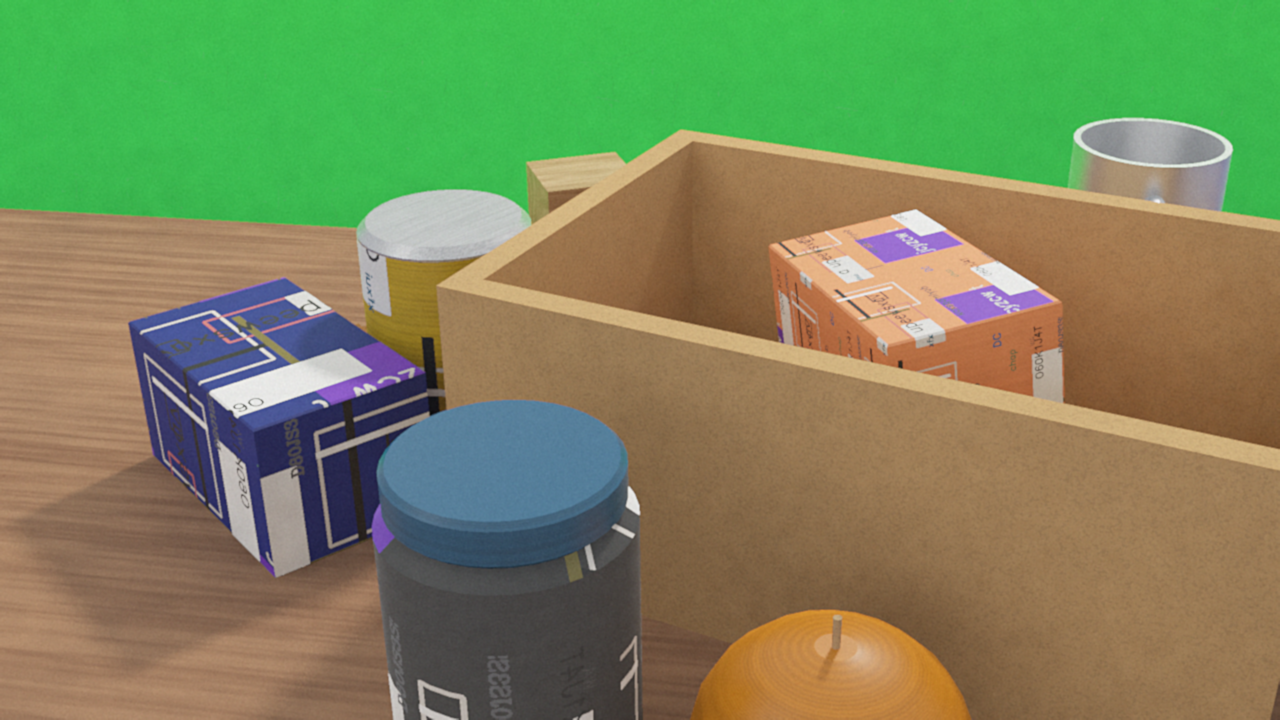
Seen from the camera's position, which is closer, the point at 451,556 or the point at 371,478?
the point at 451,556

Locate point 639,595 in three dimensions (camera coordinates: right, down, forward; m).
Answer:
(0.000, 0.069, 0.431)

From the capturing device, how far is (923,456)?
0.467 metres

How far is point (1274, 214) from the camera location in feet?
3.414

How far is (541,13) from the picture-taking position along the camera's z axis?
1068 millimetres

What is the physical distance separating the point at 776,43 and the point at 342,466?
581 mm

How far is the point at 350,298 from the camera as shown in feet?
2.674

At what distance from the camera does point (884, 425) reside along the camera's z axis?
46.9 cm

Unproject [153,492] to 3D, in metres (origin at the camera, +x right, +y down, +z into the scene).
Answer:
(-0.211, 0.058, 0.637)

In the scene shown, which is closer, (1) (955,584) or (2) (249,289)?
(1) (955,584)

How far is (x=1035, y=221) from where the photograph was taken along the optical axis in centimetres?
61.5

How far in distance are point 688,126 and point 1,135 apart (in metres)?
0.565

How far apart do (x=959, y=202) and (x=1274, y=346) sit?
0.456 ft

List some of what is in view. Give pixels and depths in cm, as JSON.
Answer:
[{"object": "box", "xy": [275, 416], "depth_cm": 55.6}]

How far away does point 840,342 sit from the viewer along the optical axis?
1.776 feet

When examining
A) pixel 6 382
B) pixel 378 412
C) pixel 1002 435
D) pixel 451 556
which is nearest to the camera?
pixel 451 556

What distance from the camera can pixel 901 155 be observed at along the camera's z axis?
42.07 inches

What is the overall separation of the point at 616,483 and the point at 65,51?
90.9 cm
